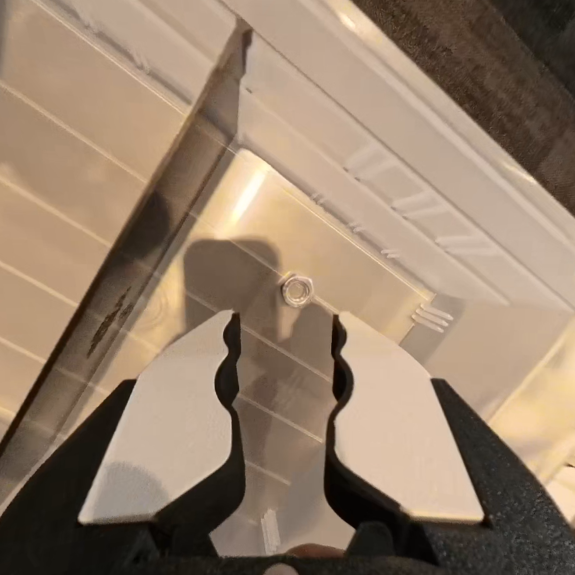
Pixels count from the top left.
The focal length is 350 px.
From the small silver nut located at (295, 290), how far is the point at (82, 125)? 12.0 cm
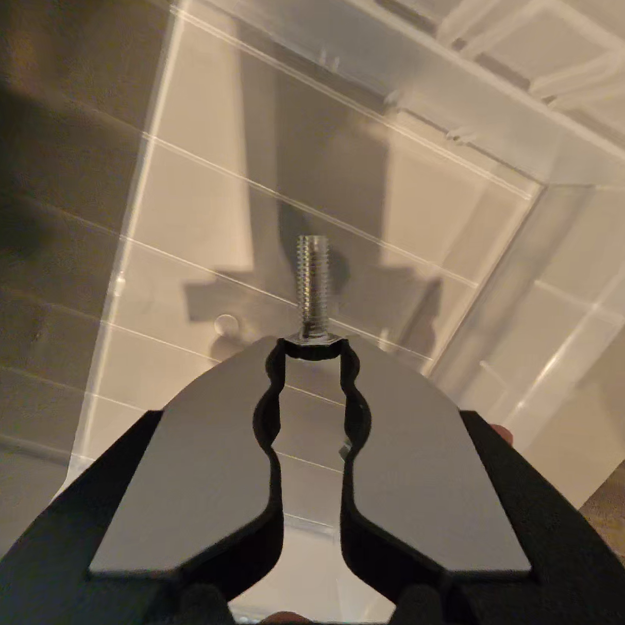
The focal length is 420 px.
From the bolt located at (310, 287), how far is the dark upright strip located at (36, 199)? 7.2 cm
